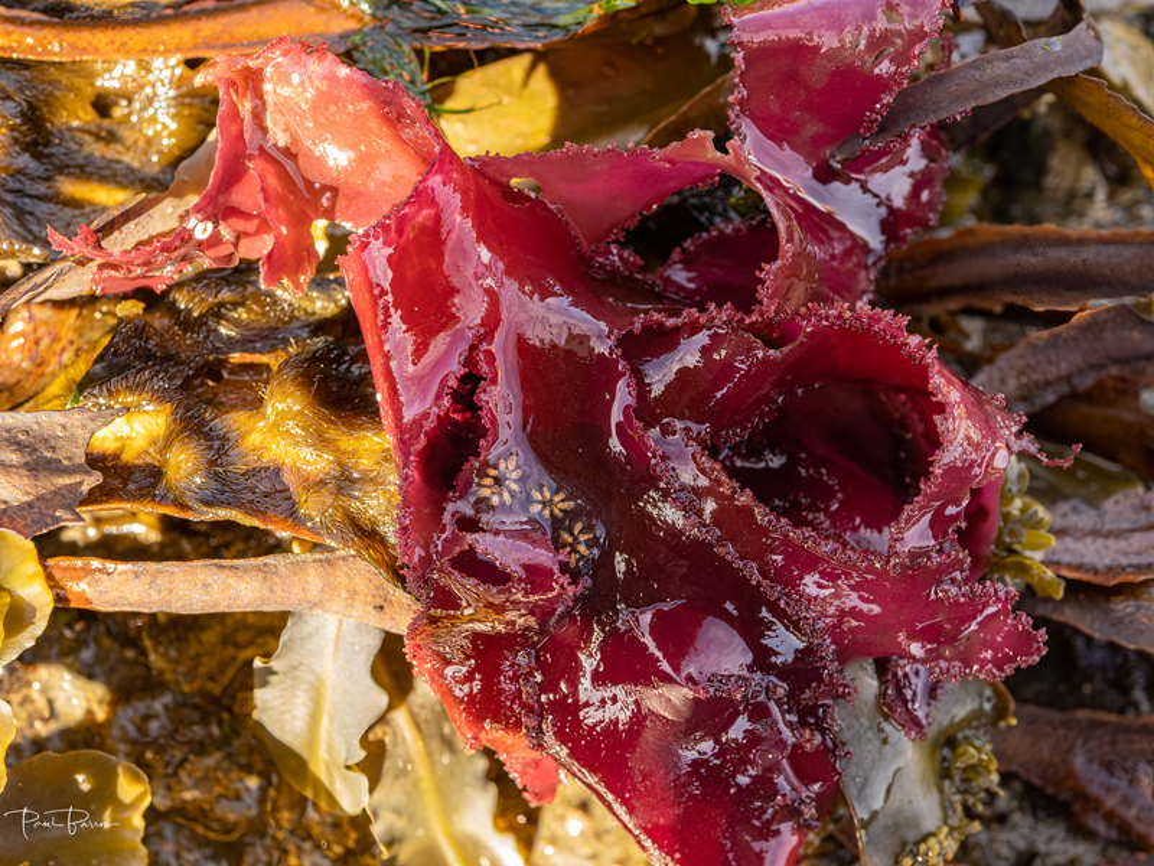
Prompt: How far does the camera sit from the dried seaweed fragment near x=235, y=586?
[1] 80 millimetres [2] 135 millimetres
Response: [2]

